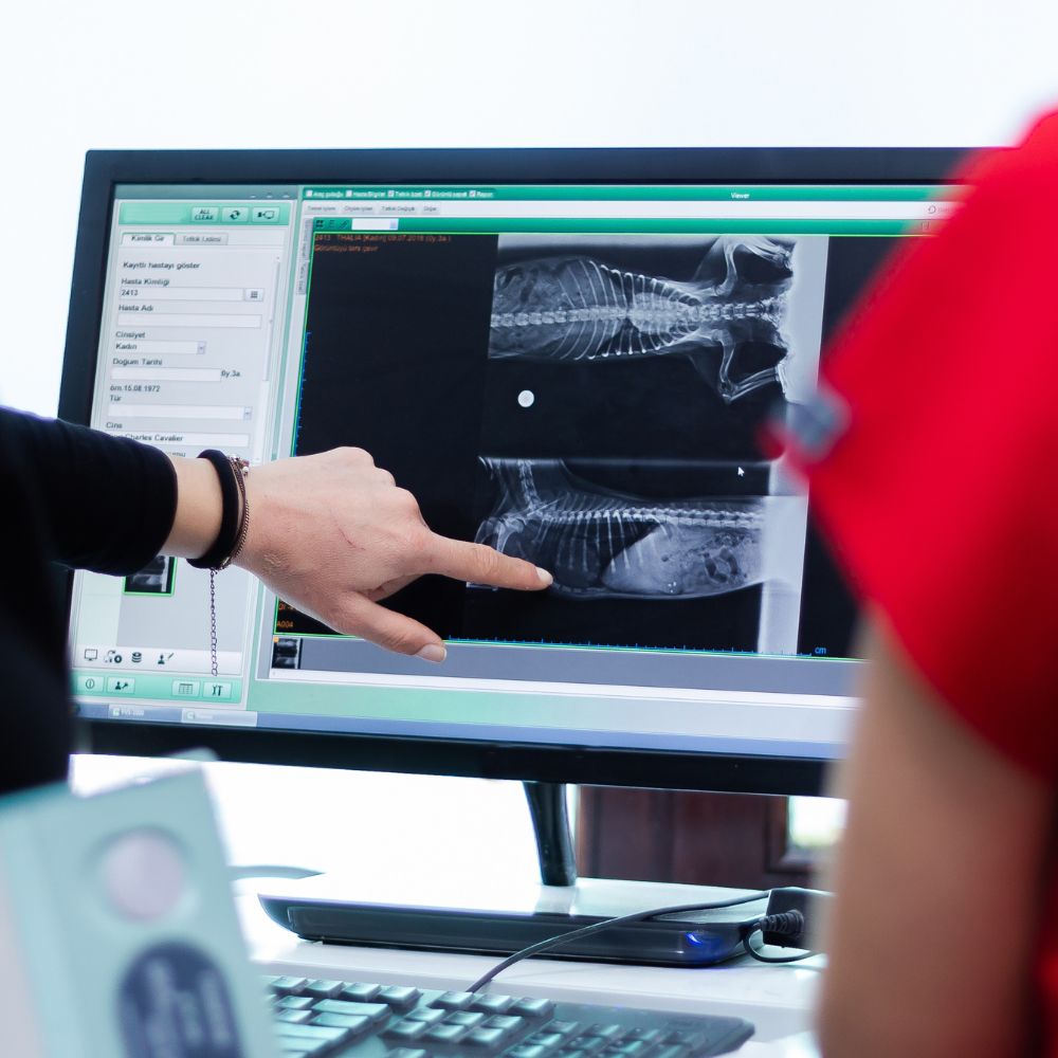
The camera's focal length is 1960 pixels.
longest side of the monitor stand	26 centimetres.
the monitor stand observed depth	103 centimetres.
Distance (the monitor stand located at [516, 909], the computer monitor located at [498, 441])	25 centimetres.
